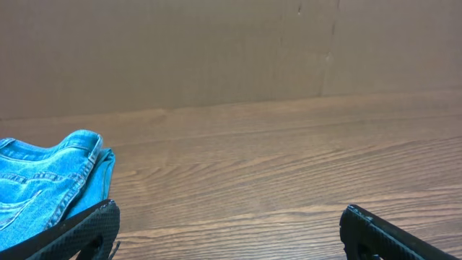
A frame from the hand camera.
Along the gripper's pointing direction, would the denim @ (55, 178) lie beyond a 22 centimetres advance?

No.

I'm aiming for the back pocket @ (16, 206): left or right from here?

The back pocket @ (16, 206)? left.

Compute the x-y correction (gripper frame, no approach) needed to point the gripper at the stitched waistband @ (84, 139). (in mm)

Go 223 millimetres to the left and 95 millimetres down.

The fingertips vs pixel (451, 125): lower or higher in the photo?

In the photo, the fingertips appear lower than pixel (451, 125).

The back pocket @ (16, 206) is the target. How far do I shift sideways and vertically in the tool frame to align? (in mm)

To center the back pocket @ (16, 206) on the tool axis, the gripper moves 254 millimetres to the left and 130 millimetres down.

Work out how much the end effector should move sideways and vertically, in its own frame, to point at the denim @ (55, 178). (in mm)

To center the denim @ (55, 178) on the tool axis, the gripper moves 230 millimetres to the left and 117 millimetres down.

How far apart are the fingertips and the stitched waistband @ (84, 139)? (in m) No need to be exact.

It's 0.34 metres.

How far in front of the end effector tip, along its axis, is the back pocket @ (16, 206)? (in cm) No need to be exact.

The back pocket @ (16, 206): 14 centimetres.

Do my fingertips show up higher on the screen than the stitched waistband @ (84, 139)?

No.

